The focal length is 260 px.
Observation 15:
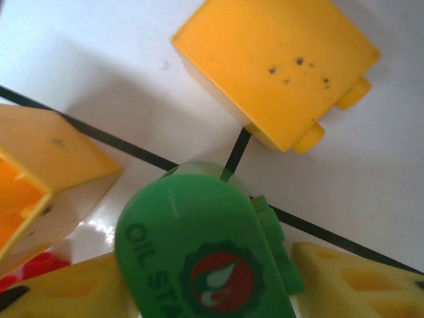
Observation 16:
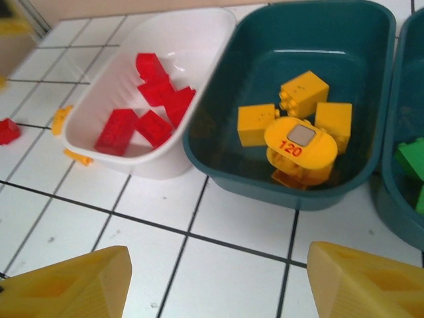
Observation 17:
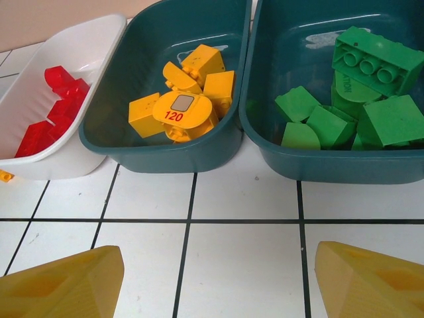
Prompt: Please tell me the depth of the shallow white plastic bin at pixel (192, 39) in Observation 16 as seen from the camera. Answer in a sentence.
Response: Along the camera's viewing axis, the shallow white plastic bin at pixel (192, 39) in Observation 16 is 39.0 centimetres out.

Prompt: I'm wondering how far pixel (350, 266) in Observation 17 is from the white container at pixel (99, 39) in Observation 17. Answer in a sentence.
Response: Between the white container at pixel (99, 39) in Observation 17 and pixel (350, 266) in Observation 17, the distance is 44.6 centimetres.

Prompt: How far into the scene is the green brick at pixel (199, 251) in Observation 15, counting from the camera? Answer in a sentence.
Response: The distance between the camera and the green brick at pixel (199, 251) in Observation 15 comes out to 6.4 centimetres.

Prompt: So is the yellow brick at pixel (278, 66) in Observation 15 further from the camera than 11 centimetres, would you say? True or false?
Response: False.

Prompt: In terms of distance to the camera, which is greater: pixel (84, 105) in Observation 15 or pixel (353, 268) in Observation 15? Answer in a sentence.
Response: Depth comparison of pixel (84, 105) in Observation 15 and pixel (353, 268) in Observation 15: the farther is pixel (84, 105) in Observation 15.

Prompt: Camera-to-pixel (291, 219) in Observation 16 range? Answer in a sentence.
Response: Judging by eye, pixel (291, 219) in Observation 16 is 24.6 centimetres from the camera.

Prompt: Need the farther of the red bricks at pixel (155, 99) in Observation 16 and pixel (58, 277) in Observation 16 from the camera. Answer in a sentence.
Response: Given the red bricks at pixel (155, 99) in Observation 16 and pixel (58, 277) in Observation 16, the farther one from the lens is the red bricks at pixel (155, 99) in Observation 16.

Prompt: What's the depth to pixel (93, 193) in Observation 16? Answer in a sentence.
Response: The estimated depth of pixel (93, 193) in Observation 16 from the camera is 32.3 centimetres.

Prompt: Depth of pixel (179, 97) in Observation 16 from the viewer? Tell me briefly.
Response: Pixel (179, 97) in Observation 16 sits 32.0 centimetres from the camera.

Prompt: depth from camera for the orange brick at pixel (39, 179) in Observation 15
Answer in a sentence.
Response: The distance between the lens and the orange brick at pixel (39, 179) in Observation 15 is 5.4 centimetres.

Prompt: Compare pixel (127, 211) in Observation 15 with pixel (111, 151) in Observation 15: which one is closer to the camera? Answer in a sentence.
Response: Looking at pixel (127, 211) in Observation 15 and pixel (111, 151) in Observation 15, what sits nearer the lens is pixel (127, 211) in Observation 15.

